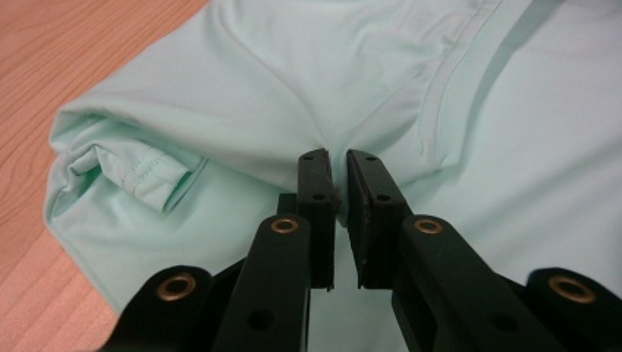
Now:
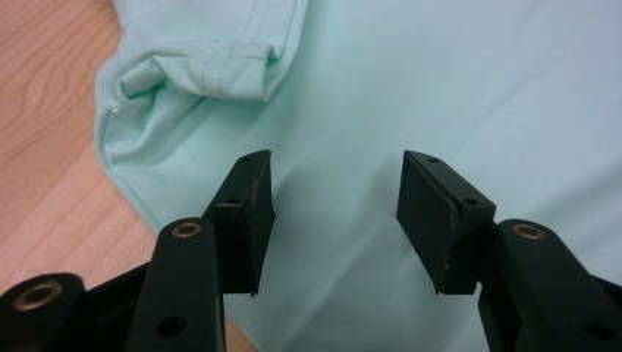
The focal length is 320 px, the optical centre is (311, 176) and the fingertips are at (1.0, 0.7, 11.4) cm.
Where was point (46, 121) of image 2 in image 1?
[11, 205]
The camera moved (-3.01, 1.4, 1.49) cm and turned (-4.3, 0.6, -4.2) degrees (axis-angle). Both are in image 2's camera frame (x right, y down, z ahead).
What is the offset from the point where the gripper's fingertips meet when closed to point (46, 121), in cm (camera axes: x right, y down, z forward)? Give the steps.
Same point in image 1: (11, 205)
Lens distortion: small
Corrected for the turn = (11, 205) rotated by (4.3, -0.6, 4.2) degrees = (5, 159)
Shift in x = 5 − 46 = -41 px
Pixels from centre = 5 − 311 = -306 px
Depth = (focal length × move right − pixels from centre × move ahead) / shift = (320 × (-3.01) − (-306) × 1.49) / (-41) = (-963.2 − (-455.94)) / (-41) = -507.26 / (-41) = 12.4 cm
Right of the camera = (x − centre x) × depth / focal length = (46 − 311) × 12.4 / 320 = -10.3 cm
Down from the camera = (y − centre y) × depth / focal length = (121 − 176) × 12.4 / 320 = -2.1 cm
From the fingertips = (right, down, depth) − fingertips = (-10.3, -2.1, 12.4) − (1.0, 0.7, 11.4) = (-11.3, -2.8, 1.0) cm
Would the fingertips close on that exact spot? no
